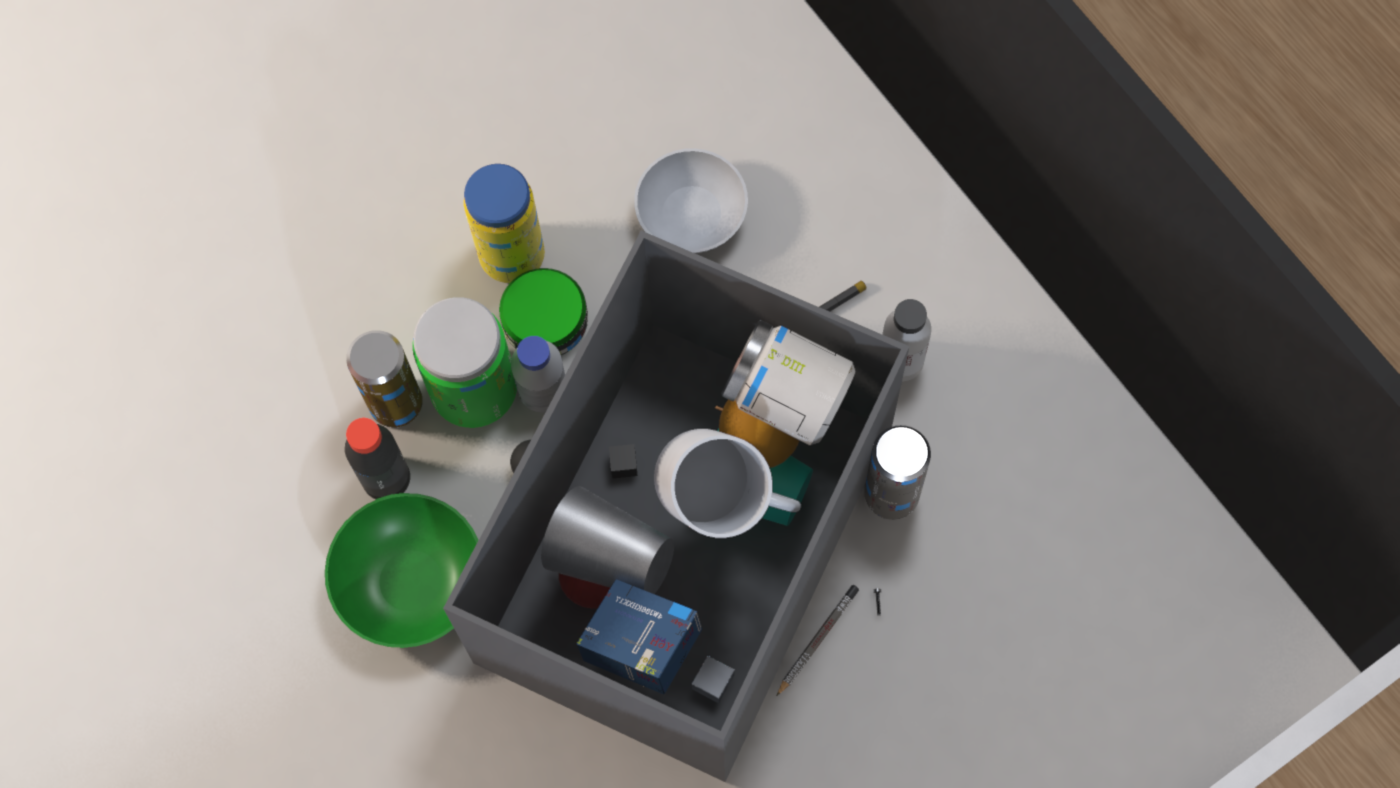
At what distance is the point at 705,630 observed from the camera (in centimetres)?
203.2

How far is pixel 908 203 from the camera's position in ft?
7.134

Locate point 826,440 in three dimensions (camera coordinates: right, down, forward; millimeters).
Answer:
(122, 45, 2091)

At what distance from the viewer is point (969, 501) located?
6.797ft

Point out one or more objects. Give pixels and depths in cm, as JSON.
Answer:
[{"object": "box", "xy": [639, 636], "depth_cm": 187.8}, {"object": "mug", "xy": [716, 483], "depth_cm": 194.4}]

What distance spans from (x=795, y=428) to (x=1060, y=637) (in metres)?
0.350

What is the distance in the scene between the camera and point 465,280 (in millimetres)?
2155

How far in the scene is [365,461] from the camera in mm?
1979

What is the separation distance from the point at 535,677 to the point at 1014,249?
83.3 centimetres

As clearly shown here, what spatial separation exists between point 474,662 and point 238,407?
35.0cm

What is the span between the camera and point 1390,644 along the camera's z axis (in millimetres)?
2186

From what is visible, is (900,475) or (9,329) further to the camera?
(9,329)

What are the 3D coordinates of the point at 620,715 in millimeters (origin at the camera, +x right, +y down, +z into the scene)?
(-70, 283, 1911)

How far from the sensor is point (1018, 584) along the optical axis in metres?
2.045

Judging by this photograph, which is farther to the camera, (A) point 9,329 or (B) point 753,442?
(A) point 9,329

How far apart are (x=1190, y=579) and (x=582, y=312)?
63.2 cm

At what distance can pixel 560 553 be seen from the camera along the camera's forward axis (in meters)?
1.922

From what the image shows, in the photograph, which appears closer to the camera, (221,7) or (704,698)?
(704,698)
